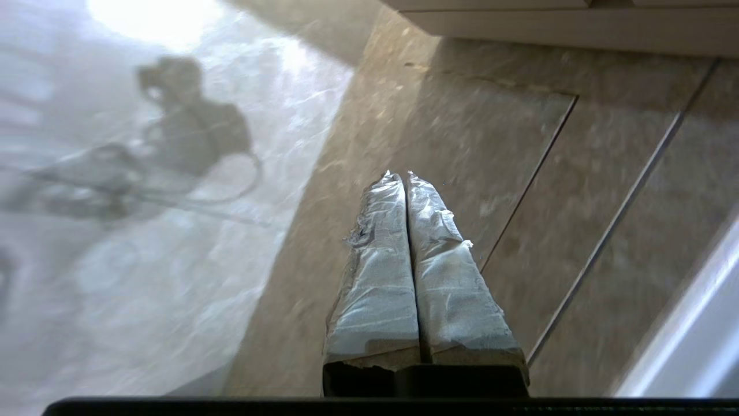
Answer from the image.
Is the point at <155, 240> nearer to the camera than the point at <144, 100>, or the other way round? the point at <144, 100>
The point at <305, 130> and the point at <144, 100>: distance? 262 mm
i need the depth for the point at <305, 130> 701 mm
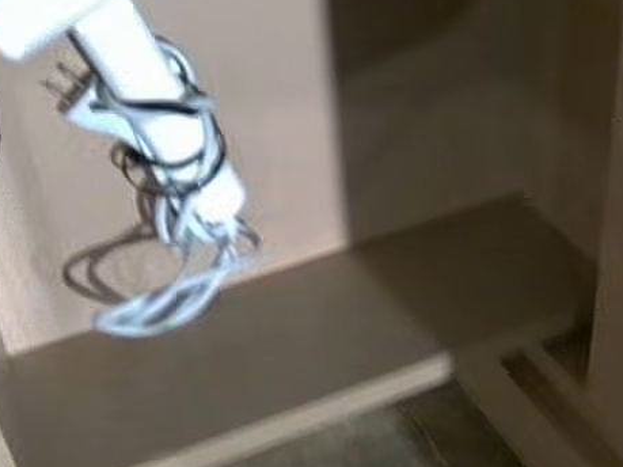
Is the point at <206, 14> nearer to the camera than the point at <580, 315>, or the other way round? the point at <206, 14>
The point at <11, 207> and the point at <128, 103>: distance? 93 mm
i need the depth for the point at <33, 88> 449 mm
